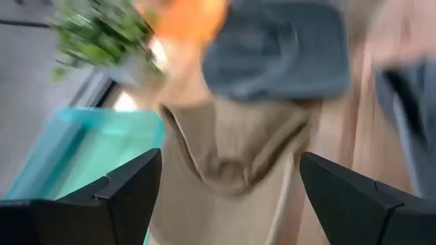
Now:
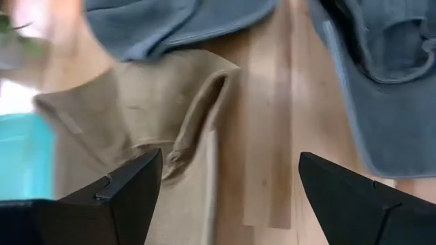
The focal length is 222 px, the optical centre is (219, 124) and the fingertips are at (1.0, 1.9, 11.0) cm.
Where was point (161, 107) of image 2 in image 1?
[248, 136]
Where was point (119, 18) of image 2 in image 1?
[225, 70]
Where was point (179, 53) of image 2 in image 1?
[267, 102]
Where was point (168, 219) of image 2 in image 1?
[236, 221]
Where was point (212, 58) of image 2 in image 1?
[292, 110]
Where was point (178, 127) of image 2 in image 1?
[256, 153]
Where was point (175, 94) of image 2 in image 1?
[259, 129]
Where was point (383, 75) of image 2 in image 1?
out of view
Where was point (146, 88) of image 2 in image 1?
[237, 120]
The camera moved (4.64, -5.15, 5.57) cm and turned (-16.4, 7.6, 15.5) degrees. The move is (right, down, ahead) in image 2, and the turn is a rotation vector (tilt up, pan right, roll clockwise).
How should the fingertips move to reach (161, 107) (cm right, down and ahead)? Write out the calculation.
Match in image 1: (248, 136)
Lens distortion: small
Corrected for the turn = (248, 136) rotated by (16.4, -7.6, -15.5) degrees = (212, 68)
Shift in x = 212 - 161 = 51 px
Pixels from centre = 212 - 219 = -7 px
Depth = (focal length * move right - pixels from centre * move ahead) / shift = (222 * 4.64 - (-7) * 5.57) / 51 = (1030.08 - (-38.99)) / 51 = 1069.07 / 51 = 21.0 cm
Right of the camera = (x - centre x) * depth / focal length = (161 - 219) * 21.0 / 222 = -5.5 cm
Down from the camera = (y - centre y) * depth / focal length = (107 - 124) * 21.0 / 222 = -1.6 cm
From the fingertips = (right, down, depth) - fingertips = (-5.5, -1.6, 21.0) - (1.0, 1.9, 11.0) = (-6.5, -3.5, 10.0) cm
Would closing now pinch that exact spot? no
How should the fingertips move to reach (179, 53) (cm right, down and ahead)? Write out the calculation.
Match in image 1: (267, 102)
Lens distortion: small
Corrected for the turn = (267, 102) rotated by (16.4, -7.6, -15.5) degrees = (223, 27)
Shift in x = 223 - 179 = 44 px
Pixels from centre = 223 - 219 = 4 px
Depth = (focal length * move right - pixels from centre * move ahead) / shift = (222 * 4.64 - 4 * 5.57) / 44 = (1030.08 - 22.28) / 44 = 1007.8 / 44 = 22.9 cm
Right of the camera = (x - centre x) * depth / focal length = (179 - 219) * 22.9 / 222 = -4.1 cm
Down from the camera = (y - centre y) * depth / focal length = (53 - 124) * 22.9 / 222 = -7.3 cm
From the fingertips = (right, down, depth) - fingertips = (-4.1, -7.3, 22.9) - (1.0, 1.9, 11.0) = (-5.1, -9.2, 11.9) cm
Would closing now pinch that exact spot? no
